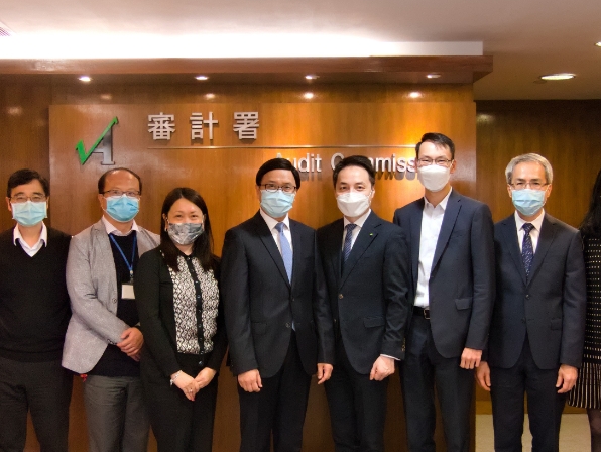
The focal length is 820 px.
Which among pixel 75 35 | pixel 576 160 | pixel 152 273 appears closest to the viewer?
pixel 152 273

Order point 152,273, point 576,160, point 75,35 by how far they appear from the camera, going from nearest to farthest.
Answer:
point 152,273 → point 75,35 → point 576,160

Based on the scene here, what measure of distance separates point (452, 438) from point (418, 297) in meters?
0.73

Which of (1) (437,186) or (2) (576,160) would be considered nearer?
(1) (437,186)

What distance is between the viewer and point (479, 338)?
3.98 m

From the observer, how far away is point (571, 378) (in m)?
4.03

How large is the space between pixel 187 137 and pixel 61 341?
1.63 metres

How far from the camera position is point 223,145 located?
516cm

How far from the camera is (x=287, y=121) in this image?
518cm

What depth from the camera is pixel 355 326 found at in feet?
13.0

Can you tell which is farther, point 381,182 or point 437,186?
point 381,182

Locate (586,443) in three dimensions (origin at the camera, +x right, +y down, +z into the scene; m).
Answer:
(2.20, 1.67, 6.30)

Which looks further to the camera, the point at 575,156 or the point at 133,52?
the point at 575,156

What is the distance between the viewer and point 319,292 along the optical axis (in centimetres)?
403

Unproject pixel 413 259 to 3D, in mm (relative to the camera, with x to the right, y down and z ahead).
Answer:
(568, 171, 4131)

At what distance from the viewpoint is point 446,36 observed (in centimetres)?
497

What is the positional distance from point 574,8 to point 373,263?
1766 mm

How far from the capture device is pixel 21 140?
17.2 feet

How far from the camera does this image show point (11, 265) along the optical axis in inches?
158

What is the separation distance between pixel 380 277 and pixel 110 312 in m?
1.34

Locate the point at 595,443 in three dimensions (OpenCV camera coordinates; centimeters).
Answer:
(151, 111, 419)

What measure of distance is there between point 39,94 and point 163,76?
2.92ft

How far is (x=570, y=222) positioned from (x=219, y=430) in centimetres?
406
